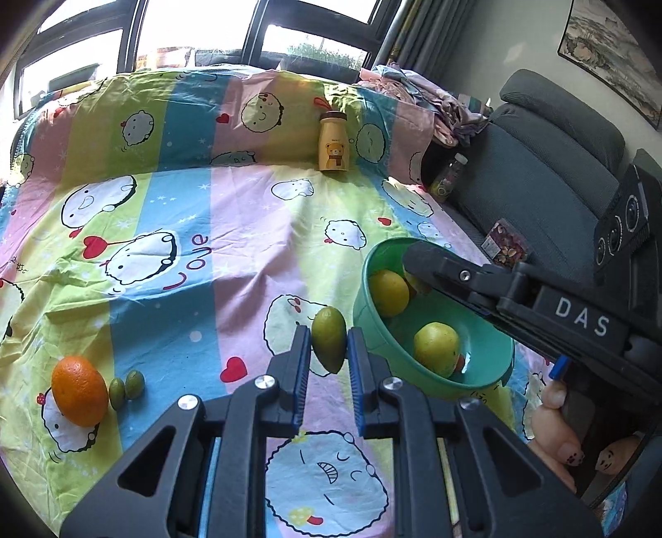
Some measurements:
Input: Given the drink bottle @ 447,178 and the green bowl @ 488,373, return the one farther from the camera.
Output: the drink bottle
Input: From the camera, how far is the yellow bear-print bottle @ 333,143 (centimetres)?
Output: about 48.2 cm
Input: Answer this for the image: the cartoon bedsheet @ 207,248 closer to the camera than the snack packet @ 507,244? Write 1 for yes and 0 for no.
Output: 1
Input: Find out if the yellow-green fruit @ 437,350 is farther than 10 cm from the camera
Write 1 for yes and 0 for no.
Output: 1
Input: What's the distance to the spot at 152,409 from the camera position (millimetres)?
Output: about 157 mm
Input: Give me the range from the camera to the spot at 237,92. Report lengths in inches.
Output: about 16.3 in
